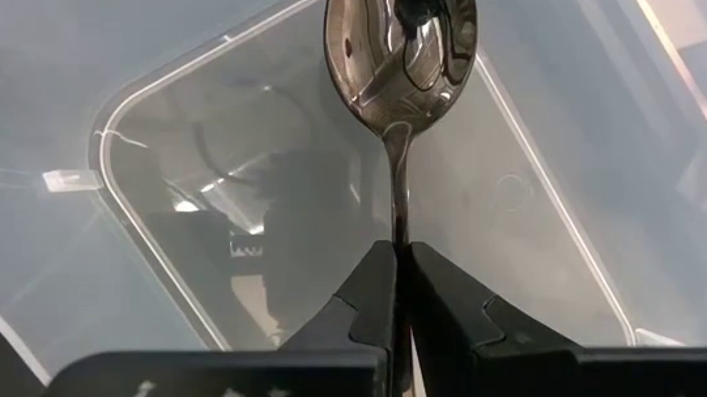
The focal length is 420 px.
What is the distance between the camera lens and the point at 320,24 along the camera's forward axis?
0.438ft

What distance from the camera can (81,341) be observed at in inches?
5.06

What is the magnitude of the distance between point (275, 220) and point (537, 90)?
3.88 inches

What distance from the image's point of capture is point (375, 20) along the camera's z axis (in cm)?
9.8

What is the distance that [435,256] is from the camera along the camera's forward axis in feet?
0.312

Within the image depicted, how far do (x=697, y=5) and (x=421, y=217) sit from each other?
131mm

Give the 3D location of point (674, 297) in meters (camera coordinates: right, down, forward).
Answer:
(0.118, 0.036, 0.151)

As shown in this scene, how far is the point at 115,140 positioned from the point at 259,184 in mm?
43

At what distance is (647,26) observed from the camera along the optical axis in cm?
14.8

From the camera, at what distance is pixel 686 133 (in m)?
0.151

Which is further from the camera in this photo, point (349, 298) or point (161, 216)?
point (161, 216)

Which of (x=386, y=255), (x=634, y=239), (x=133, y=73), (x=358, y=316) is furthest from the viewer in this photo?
(x=634, y=239)

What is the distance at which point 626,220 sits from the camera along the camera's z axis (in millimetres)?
148

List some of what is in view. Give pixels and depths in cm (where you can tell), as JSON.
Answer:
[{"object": "shiny silver spoon", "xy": [401, 38], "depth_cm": 9.9}, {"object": "clear bin", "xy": [214, 195]}]

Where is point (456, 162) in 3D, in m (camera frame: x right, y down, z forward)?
(0.034, -0.012, 0.140)

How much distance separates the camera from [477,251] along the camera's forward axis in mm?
142

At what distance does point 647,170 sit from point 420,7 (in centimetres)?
11.0

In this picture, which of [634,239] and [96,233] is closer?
[96,233]
